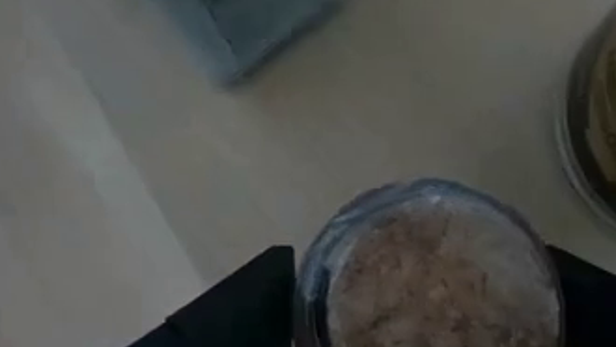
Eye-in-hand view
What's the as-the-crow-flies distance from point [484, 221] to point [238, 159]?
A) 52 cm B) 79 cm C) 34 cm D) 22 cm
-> D) 22 cm
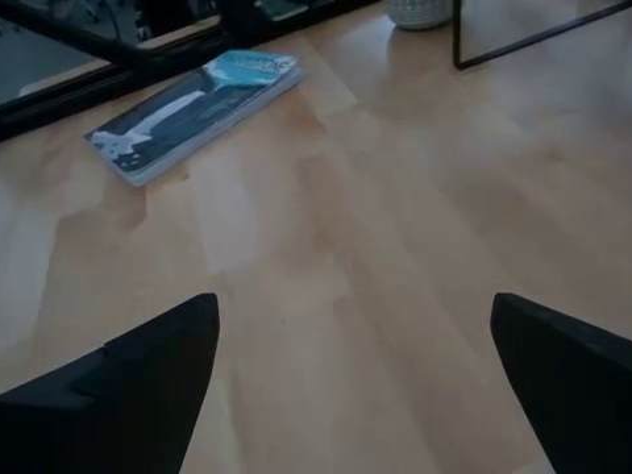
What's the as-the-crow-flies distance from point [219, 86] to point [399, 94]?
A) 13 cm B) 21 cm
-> B) 21 cm
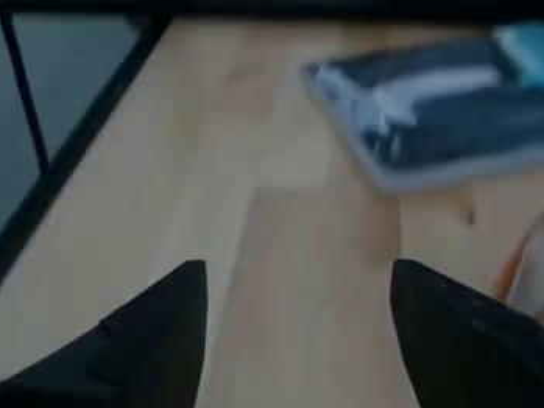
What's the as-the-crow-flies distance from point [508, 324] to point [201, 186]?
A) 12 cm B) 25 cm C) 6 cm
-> B) 25 cm
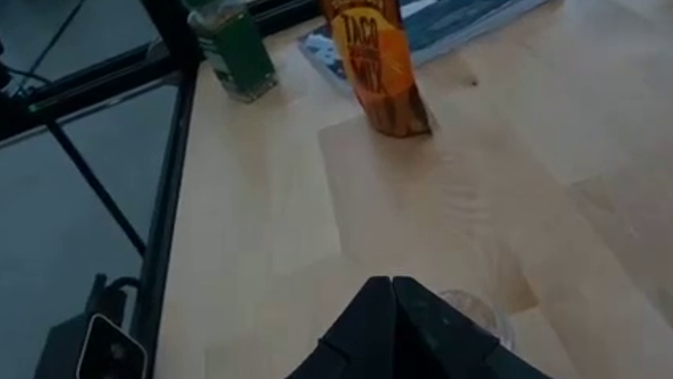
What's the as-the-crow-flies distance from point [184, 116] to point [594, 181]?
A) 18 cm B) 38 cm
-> B) 38 cm
